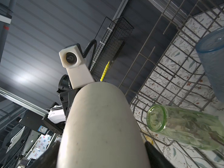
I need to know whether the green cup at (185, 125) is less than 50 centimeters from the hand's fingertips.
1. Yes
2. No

1. Yes

